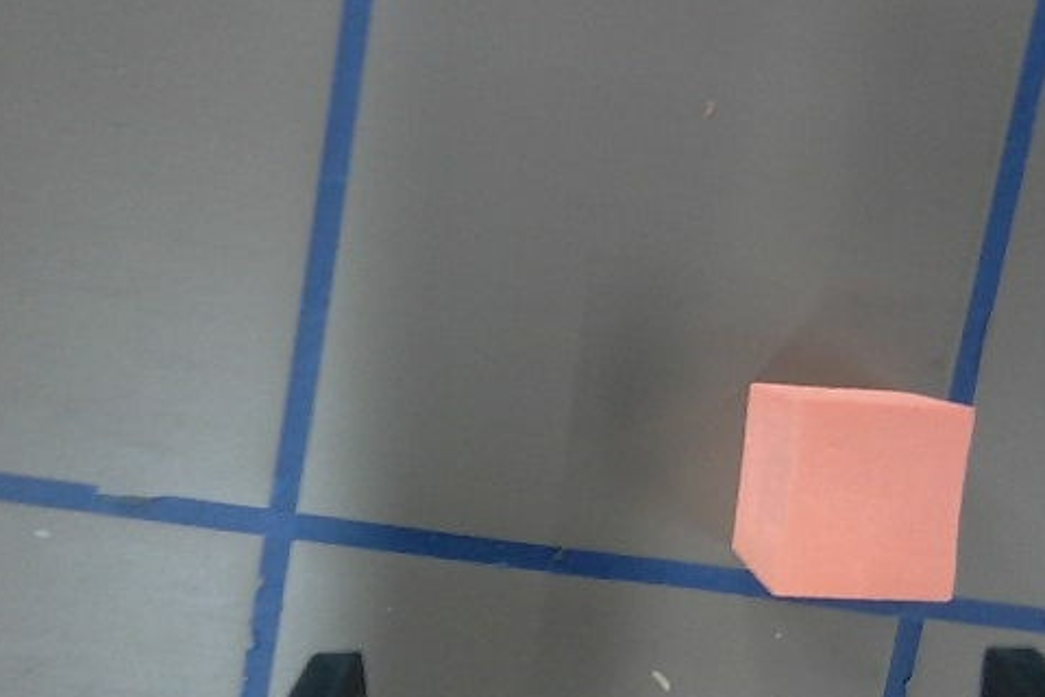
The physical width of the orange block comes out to 76 millimetres.
